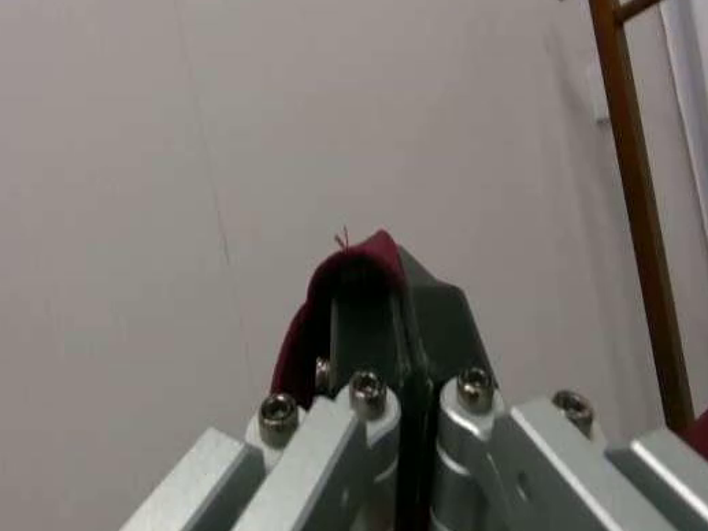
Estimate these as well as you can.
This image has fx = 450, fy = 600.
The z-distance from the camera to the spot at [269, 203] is 66.3 cm.
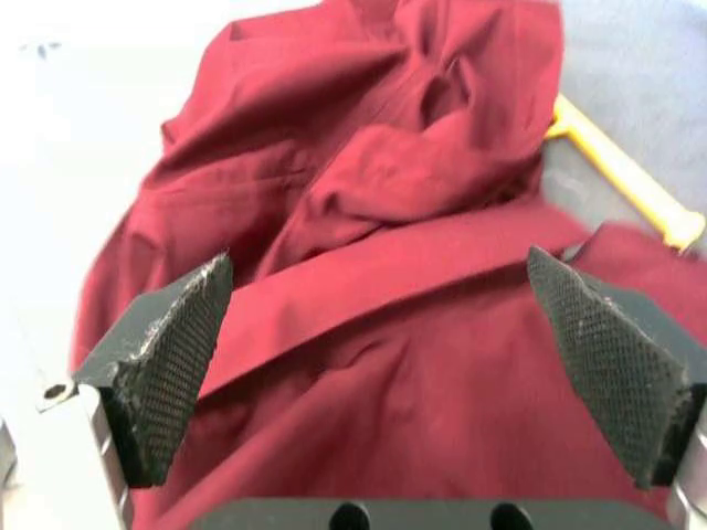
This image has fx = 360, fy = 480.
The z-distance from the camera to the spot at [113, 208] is 26.6 cm.
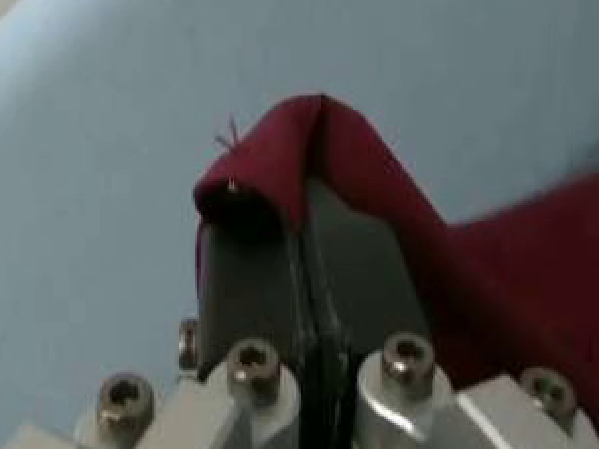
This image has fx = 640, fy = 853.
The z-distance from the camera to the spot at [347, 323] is 10.5 cm.
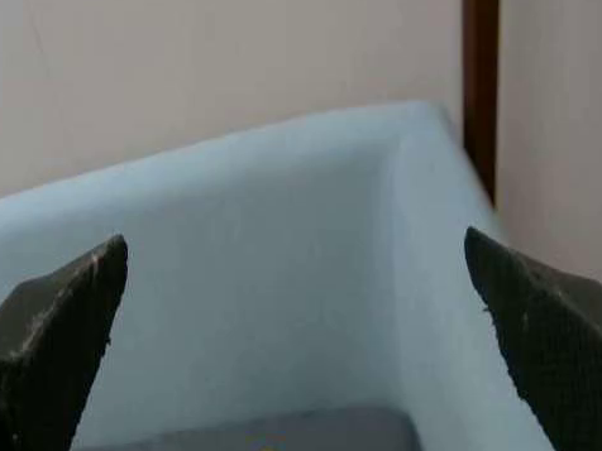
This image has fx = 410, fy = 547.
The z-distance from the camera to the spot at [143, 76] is 72.4 cm.
